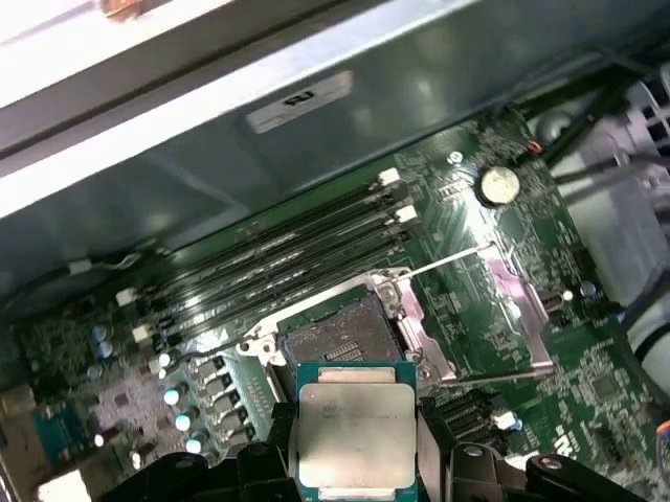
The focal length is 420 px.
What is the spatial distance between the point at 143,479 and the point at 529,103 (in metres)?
0.256

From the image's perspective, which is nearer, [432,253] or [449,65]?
[449,65]

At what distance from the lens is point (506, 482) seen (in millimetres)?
104

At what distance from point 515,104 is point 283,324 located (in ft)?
0.573

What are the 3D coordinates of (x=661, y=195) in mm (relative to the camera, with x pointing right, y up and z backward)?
(187, 34, -234)

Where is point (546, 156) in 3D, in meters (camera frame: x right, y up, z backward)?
(0.122, 0.056, -0.234)

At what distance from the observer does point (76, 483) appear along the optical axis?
0.646 feet

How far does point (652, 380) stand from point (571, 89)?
0.547 feet

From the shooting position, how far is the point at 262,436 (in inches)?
8.87

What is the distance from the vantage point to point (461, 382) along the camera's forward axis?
0.223 meters

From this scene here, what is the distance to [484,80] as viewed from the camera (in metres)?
0.177

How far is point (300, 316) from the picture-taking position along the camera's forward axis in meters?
0.224

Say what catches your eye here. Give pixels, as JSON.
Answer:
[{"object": "cpu cover", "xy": [528, 303]}]

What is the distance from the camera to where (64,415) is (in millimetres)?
223

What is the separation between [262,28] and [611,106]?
0.779ft

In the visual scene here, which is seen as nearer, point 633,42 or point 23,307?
point 23,307

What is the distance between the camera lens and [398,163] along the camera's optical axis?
22.6cm

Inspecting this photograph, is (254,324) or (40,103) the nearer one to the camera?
(40,103)
